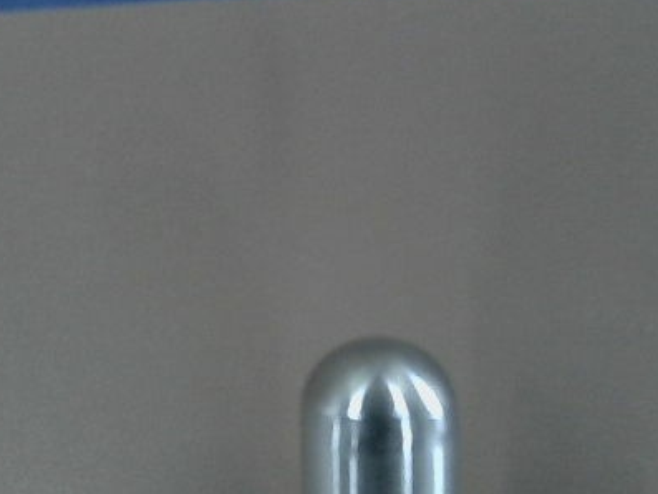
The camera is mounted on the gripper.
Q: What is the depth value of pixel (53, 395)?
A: About 18.1 centimeters
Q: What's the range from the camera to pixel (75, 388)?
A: About 18.1 centimeters
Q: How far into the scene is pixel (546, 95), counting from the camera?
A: About 17.3 centimeters
